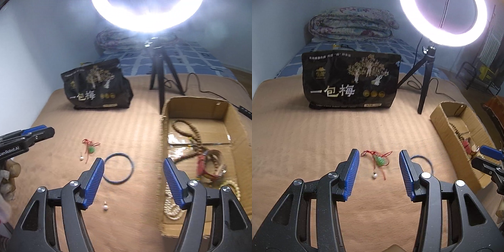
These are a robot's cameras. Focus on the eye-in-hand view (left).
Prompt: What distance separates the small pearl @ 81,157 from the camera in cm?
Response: 27.9 centimeters

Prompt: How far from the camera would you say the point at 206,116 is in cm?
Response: 25.0 centimeters

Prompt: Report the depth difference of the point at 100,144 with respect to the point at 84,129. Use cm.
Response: -5.2 centimeters

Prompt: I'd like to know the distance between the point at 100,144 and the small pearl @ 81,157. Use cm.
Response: 6.1 centimeters

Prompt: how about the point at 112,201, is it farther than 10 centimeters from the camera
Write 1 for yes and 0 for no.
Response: 1

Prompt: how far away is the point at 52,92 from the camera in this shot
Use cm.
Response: 60.3 centimeters

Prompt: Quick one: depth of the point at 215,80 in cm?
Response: 36.3 centimeters

